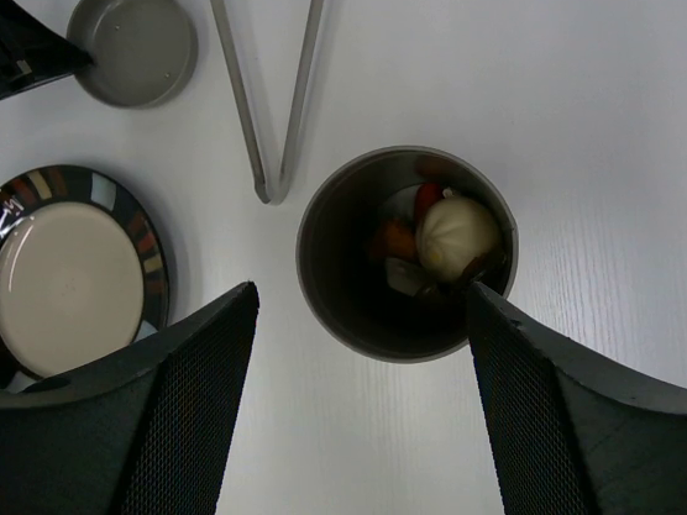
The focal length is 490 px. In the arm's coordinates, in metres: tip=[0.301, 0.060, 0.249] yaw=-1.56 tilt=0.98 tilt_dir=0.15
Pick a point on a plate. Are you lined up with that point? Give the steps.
Plate: at (72, 287)
Where the gripper would land, going straight down: (413, 278)
Offset right in the picture: about -0.315 m
Offset up in the picture: about -0.013 m
Picture right, in the arm's axes = (cos(yaw), sin(yaw)) = (cos(-1.56), sin(-1.56)) = (0.011, -1.000)
Picture up, in the arm's axes = (-sin(yaw), cos(yaw)) = (1.000, 0.011)
Move = offset right * picture right + offset up * picture up = -0.315 * (0.011, -1.000) + (-0.013) * (1.000, 0.011) = (-0.016, 0.315) m
Goal = tip + move = (0.301, 0.060) + (-0.016, 0.315) = (0.285, 0.375) m
Length of the move = sqrt((-0.016)^2 + 0.315^2) = 0.315 m
Lined up (within 0.02 m)? 0.315 >= 0.02, so no
